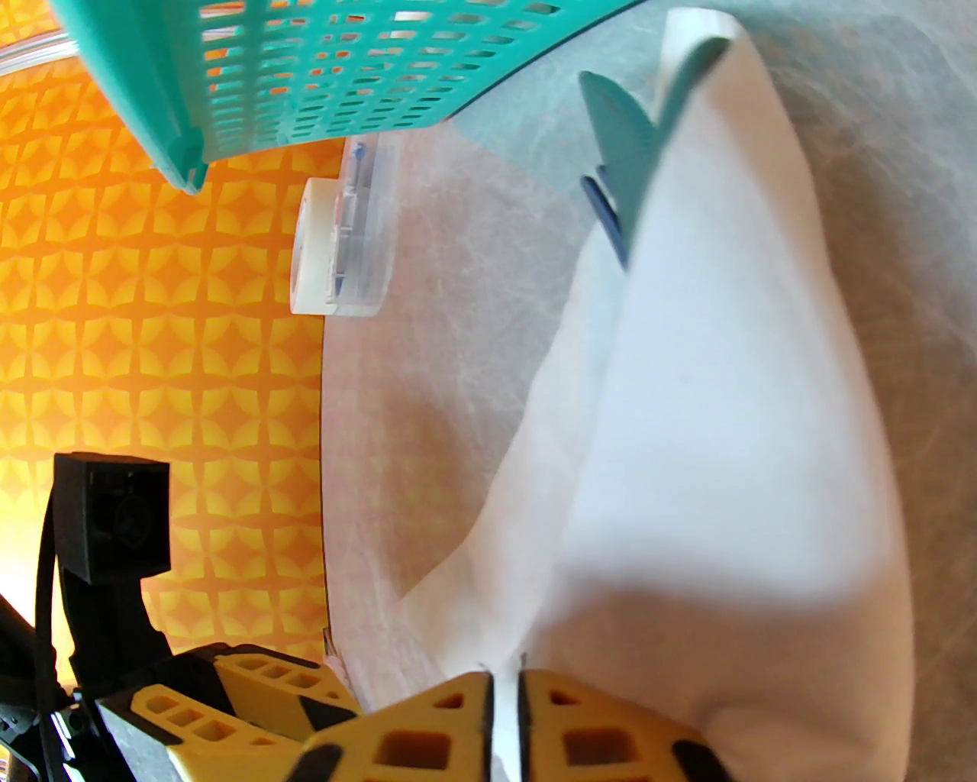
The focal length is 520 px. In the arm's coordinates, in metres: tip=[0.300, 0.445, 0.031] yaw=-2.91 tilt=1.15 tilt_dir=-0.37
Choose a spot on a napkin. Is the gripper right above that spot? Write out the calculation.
Napkin: pixel (725, 382)
Going straight down, the gripper lands at: (608, 649)
Gap right in the picture: about 0.037 m
Gap up in the picture: about 0.053 m
Picture right, in the arm's axes = (cos(yaw), sin(yaw)) = (cos(-2.91), sin(-2.91)) = (-0.973, -0.230)
Picture up, in the arm's axes = (-sin(yaw), cos(yaw)) = (0.230, -0.973)
Move = gap right * picture right + gap up * picture up = 0.037 * (-0.973, -0.230) + 0.053 * (0.230, -0.973) = (-0.024, -0.060) m
New position = tip + move = (0.300, 0.445) + (-0.024, -0.060) = (0.276, 0.385) m
Length of the move = sqrt((-0.024)^2 + (-0.060)^2) = 0.065 m
Lined up (within 0.02 m)? 0.065 >= 0.02, so no
